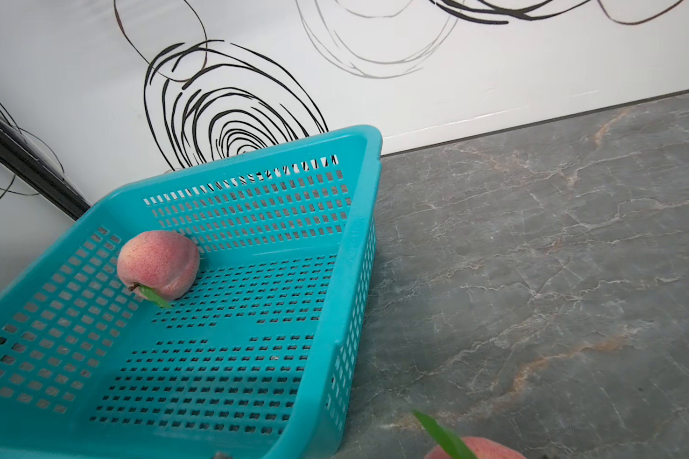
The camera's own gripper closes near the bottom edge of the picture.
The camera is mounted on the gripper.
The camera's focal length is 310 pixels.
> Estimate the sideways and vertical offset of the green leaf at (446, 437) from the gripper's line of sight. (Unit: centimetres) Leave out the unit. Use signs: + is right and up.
(+2.5, -3.4)
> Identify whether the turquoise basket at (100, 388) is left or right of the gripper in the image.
left
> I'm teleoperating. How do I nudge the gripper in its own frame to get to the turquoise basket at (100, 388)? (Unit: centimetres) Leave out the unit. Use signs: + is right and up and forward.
(-29.0, -16.6, +16.3)
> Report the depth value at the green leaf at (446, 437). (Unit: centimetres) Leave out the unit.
13.1
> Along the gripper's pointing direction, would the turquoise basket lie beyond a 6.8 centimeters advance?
Yes.
